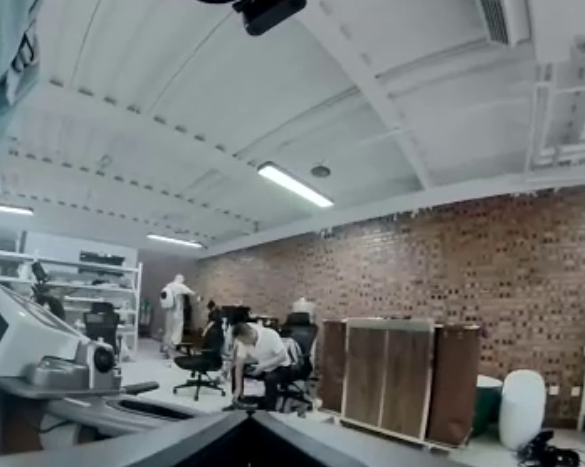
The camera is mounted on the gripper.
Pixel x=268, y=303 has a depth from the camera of 181.2 inches.
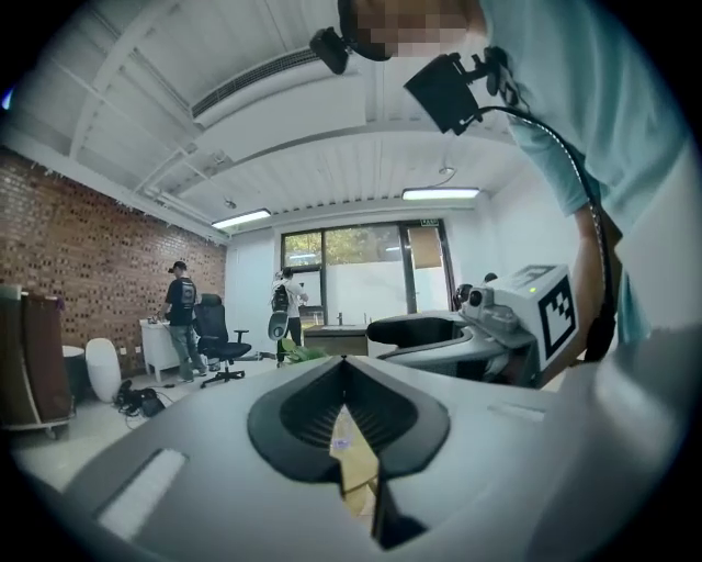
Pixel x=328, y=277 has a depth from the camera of 134.7 inches.
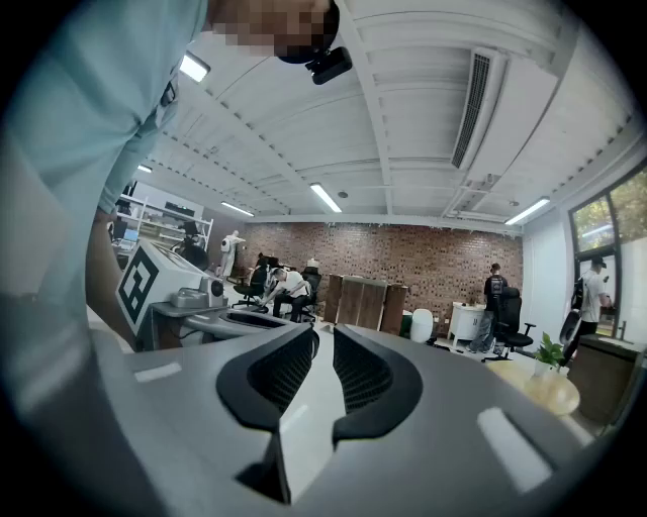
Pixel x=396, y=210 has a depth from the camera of 142.5 inches.
